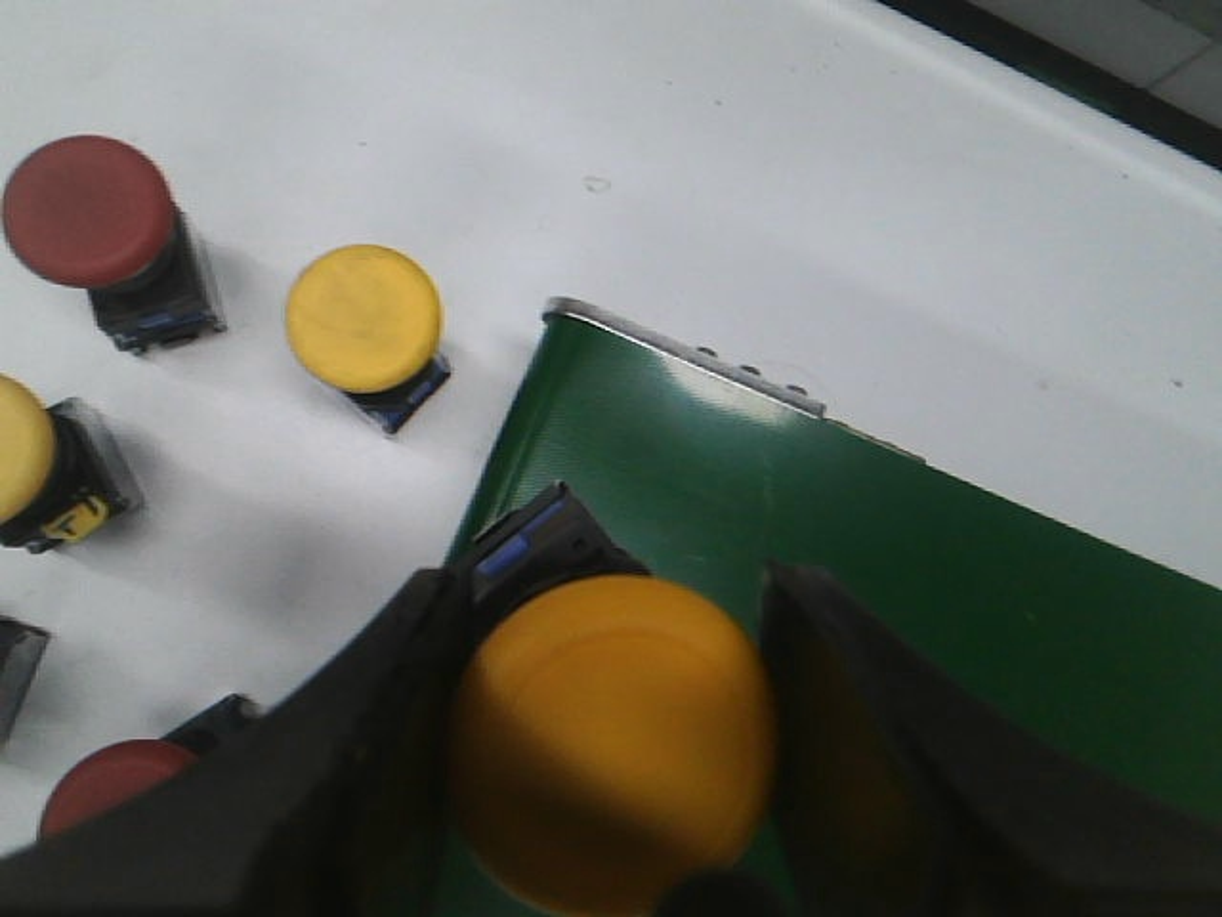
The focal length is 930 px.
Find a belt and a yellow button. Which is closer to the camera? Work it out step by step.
Belt: at (919, 572), depth ≈ 25.3 cm
Yellow button: at (611, 736), depth ≈ 10.3 cm
Comparison: 10.3 < 25.3
Answer: yellow button
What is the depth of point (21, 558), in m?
0.28
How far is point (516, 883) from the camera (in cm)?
10.4
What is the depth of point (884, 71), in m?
0.36
